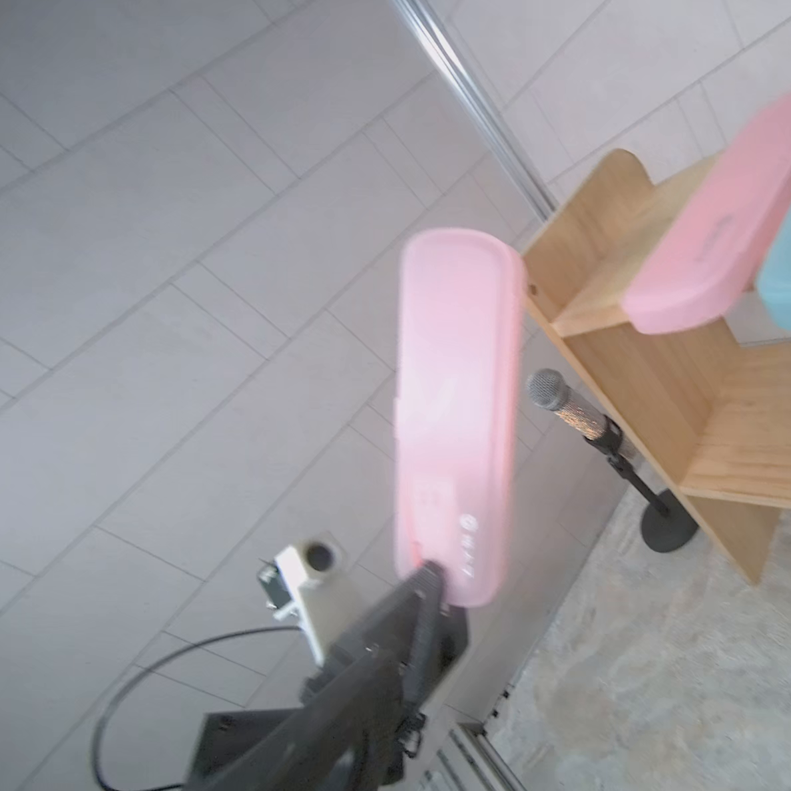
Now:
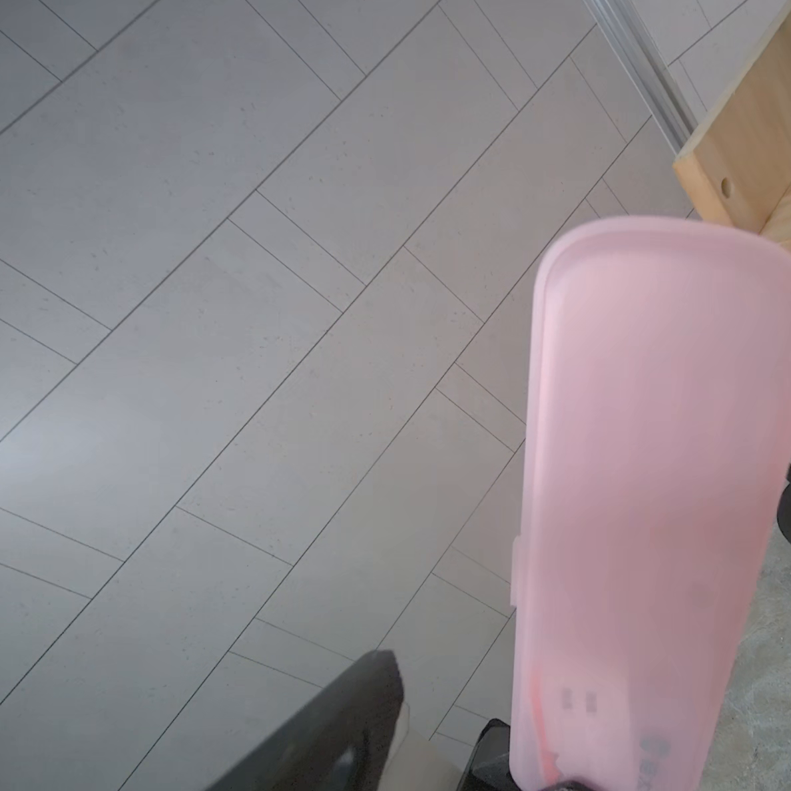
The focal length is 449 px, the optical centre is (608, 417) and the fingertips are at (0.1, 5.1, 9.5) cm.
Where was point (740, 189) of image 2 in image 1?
[544, 290]
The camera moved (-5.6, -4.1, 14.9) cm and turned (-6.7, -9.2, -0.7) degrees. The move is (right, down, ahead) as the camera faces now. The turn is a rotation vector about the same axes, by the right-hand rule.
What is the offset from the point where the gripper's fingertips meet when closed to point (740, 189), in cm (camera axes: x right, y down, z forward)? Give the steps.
In image 1: (544, 290)
Lens distortion: small
With the camera's turn undone = (544, 290) rotated by (6.7, 9.2, 0.7) degrees = (617, 232)
Parallax in x = 617 - 740 = -123 px
Pixels from centre = 617 - 608 = 9 px
Depth = (focal length × move right - pixels from centre × move ahead) / parallax = (449 × (-5.6) - 9 × 14.9) / (-123) = (-2514.4 - 134.1) / (-123) = -2648.5 / (-123) = 21.5 cm
Right of the camera ≈ 6.4 cm
Down from the camera ≈ -10.2 cm
Offset = (right, down, depth) - fingertips = (6.4, -10.2, 21.5) - (0.1, 5.1, 9.5) = (6.3, -15.3, 12.0) cm
Between the fingers? no
